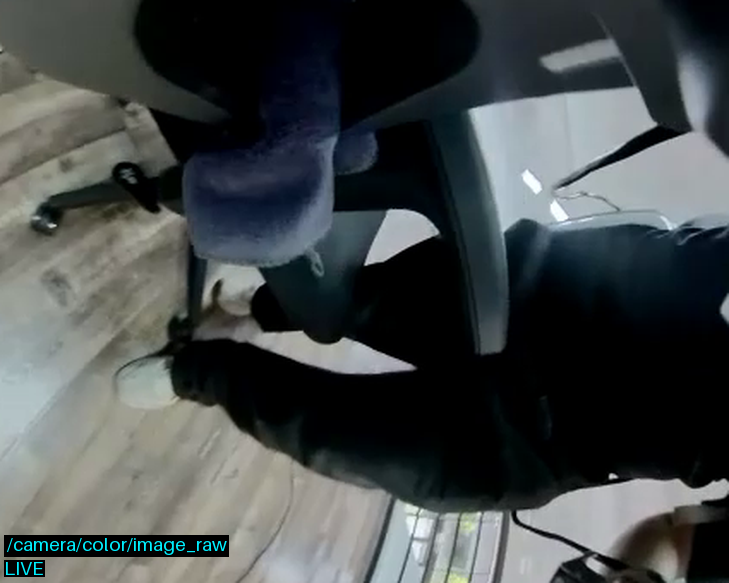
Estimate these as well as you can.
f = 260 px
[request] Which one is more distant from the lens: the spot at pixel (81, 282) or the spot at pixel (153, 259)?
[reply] It's the spot at pixel (153, 259).
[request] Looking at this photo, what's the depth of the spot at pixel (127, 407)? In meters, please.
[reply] Close to 0.395 m.
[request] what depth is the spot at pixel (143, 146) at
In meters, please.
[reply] Roughly 0.428 m.
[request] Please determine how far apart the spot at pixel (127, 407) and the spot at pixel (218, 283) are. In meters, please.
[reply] Looks like 0.403 m.
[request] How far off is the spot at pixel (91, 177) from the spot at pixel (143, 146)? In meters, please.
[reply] 0.161 m
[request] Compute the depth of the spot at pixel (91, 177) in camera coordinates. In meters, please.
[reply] 0.328 m, roughly.
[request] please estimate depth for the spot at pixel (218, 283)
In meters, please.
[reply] Estimated at 0.664 m.
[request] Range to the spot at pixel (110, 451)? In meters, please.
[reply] Approximately 0.341 m.
